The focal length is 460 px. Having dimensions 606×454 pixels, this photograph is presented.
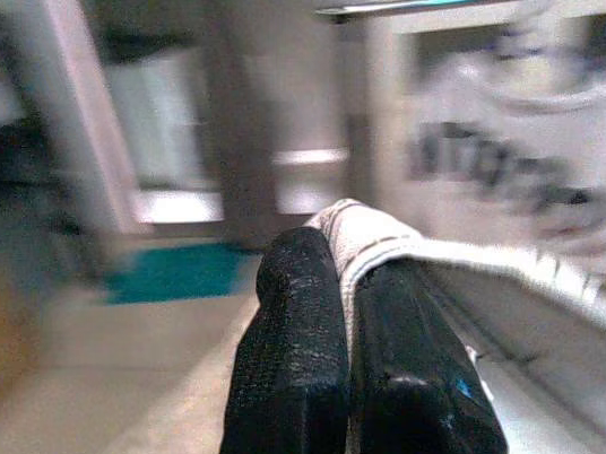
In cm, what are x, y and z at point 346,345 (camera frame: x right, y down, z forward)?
(0.6, 1.7, 6.5)

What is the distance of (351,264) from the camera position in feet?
0.267

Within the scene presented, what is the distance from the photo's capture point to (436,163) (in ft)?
2.811

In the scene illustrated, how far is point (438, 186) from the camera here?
871 mm

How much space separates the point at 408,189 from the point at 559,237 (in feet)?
0.937

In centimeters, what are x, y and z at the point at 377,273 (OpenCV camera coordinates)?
(1.2, 0.8, 7.5)

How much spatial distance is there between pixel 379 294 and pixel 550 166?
78.1cm

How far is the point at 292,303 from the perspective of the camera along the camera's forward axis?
0.068 m

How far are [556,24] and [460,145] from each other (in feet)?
1.227

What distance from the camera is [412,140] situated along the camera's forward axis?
0.887 metres

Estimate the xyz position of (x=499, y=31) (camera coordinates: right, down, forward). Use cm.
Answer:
(40.7, -40.7, 93.6)

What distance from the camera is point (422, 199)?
2.984 ft

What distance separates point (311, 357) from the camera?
60 millimetres

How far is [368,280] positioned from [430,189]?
2.776 feet

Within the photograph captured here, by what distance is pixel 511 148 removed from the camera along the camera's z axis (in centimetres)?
75.9

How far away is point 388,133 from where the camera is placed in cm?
103.0
